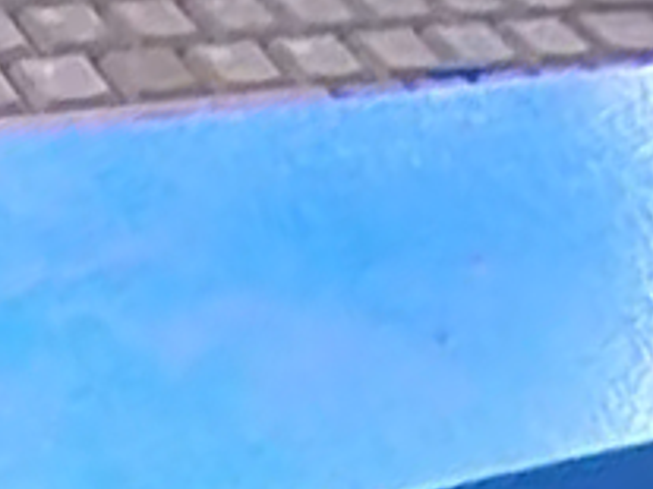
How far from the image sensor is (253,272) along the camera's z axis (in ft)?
0.954

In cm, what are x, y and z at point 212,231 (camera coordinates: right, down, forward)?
(-1.7, -0.2, 29.8)

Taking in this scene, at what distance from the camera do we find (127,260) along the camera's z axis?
0.289 metres

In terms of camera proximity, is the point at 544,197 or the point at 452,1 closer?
the point at 544,197

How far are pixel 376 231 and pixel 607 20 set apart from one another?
157 mm

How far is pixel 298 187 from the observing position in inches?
12.48

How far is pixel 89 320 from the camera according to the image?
27.6 centimetres

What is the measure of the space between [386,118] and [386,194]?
0.094 ft

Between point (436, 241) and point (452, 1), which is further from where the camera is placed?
point (452, 1)

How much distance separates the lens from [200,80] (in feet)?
1.279

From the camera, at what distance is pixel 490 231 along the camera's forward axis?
0.317 metres

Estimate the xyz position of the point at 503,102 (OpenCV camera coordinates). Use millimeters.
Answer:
(31, -25, 358)

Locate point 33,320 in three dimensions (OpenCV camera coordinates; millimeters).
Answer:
(-40, 10, 273)

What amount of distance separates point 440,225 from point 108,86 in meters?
0.093

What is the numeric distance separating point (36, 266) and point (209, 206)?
0.112 ft

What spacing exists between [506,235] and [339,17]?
11.7cm

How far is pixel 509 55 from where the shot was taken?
1.403 feet

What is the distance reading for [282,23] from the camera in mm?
415

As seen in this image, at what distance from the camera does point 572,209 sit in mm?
330

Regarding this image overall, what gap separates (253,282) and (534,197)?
2.42 inches
